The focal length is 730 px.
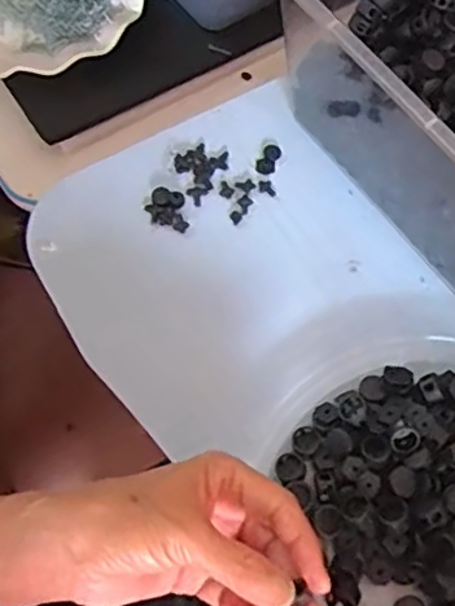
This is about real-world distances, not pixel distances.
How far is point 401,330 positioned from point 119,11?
0.364 meters

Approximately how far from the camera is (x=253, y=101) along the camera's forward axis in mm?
515

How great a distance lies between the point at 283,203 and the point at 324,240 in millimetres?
39

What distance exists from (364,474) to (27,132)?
375 millimetres

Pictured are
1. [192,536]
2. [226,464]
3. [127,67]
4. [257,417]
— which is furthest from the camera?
[127,67]

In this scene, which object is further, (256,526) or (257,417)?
(257,417)

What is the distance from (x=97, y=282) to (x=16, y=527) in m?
0.167

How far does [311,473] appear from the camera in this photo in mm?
421

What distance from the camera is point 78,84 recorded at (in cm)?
58.2

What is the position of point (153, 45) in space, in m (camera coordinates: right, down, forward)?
(-0.061, -0.214, 0.594)

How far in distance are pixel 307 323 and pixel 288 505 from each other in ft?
0.446

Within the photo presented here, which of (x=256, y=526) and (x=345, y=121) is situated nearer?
(x=256, y=526)

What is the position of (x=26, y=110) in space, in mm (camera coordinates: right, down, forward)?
(-157, -153, 577)

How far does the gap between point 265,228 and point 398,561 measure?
22.0 cm

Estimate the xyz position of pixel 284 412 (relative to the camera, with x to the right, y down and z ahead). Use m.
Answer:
(0.034, 0.063, 0.430)

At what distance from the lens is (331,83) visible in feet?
1.626

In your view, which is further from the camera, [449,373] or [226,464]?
[449,373]

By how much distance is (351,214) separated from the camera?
494 mm

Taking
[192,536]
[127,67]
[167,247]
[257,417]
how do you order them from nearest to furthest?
[192,536] < [257,417] < [167,247] < [127,67]

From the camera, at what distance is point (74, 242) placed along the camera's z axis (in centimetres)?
47.6

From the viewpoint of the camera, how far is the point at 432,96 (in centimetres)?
48.3

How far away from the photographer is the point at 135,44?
59.4 centimetres

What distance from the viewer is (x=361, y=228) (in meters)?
0.489
